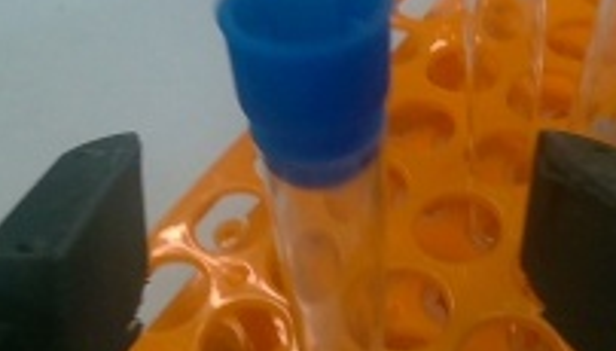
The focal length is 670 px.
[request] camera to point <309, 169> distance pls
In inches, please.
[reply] 3 in
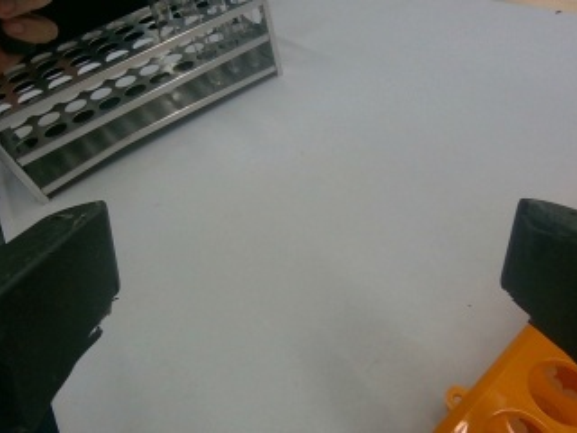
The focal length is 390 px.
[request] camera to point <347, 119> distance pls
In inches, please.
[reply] 12 in
